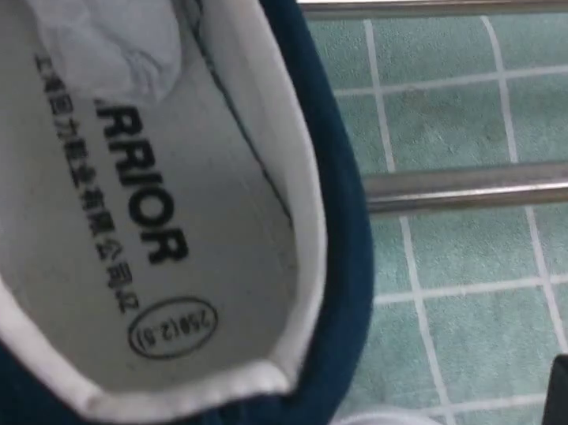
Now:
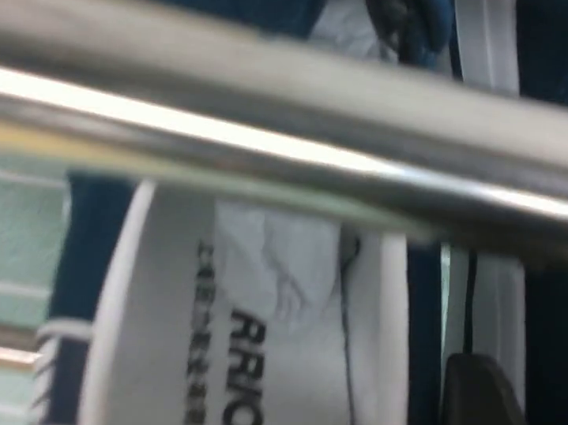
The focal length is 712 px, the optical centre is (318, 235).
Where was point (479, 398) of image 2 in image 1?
on the gripper
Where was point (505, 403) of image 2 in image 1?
on the gripper
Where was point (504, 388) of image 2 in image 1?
on the gripper
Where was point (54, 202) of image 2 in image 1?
out of view
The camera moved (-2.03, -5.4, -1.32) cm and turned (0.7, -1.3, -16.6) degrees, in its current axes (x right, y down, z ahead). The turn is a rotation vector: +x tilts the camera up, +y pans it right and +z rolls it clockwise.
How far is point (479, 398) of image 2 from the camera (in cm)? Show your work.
In image 1: it moves with the camera, so can't triangulate
Depth ≈ 10.0 cm
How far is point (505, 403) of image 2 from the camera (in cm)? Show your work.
In image 1: it moves with the camera, so can't triangulate
Depth ≈ 9.9 cm
